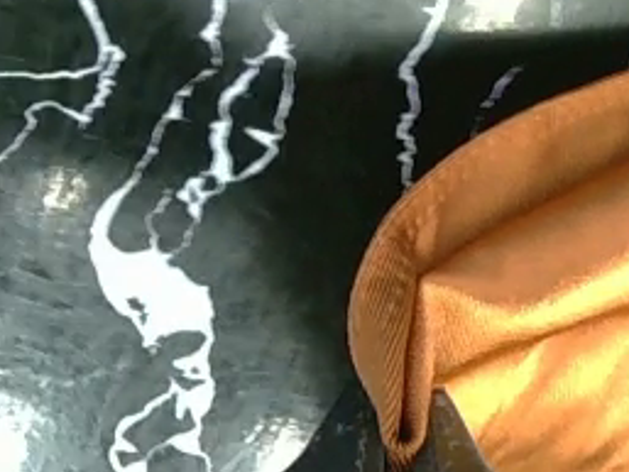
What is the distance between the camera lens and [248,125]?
15.8cm

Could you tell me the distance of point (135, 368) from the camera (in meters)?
0.178

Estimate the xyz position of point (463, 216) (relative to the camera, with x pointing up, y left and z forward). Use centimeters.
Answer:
(0.3, -2.3, 14.7)

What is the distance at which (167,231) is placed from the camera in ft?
0.540

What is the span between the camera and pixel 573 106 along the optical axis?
165 millimetres

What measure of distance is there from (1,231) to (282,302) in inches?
2.00

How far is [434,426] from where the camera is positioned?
0.425 feet

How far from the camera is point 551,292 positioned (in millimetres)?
152

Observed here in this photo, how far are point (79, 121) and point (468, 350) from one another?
7.0 cm

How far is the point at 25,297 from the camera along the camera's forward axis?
0.537 ft

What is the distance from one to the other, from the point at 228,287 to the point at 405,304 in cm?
4.7

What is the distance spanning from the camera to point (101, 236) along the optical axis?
0.161m

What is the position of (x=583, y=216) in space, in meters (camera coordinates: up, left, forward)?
(0.003, -0.044, 0.154)

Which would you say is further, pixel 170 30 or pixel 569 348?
pixel 569 348

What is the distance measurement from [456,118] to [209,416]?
0.076m

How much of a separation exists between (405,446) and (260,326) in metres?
0.058

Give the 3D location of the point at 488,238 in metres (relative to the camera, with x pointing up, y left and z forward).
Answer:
(0.000, -0.027, 0.148)

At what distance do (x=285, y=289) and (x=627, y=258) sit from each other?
6.2 centimetres

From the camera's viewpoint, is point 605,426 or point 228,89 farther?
point 605,426

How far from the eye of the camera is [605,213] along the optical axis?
6.11 inches

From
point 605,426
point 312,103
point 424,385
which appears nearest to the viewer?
point 424,385

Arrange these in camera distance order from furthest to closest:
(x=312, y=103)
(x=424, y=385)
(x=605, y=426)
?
1. (x=605, y=426)
2. (x=312, y=103)
3. (x=424, y=385)

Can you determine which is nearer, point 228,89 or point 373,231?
point 228,89
